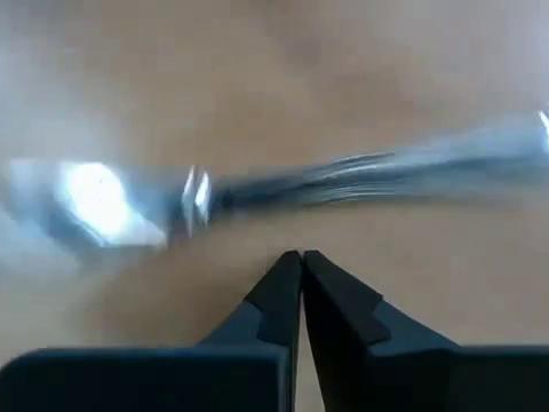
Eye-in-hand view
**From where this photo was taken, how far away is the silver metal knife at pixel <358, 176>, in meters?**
0.109 m

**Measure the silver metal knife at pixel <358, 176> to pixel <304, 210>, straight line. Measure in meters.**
0.018 m

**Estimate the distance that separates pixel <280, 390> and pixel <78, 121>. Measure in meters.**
0.098 m

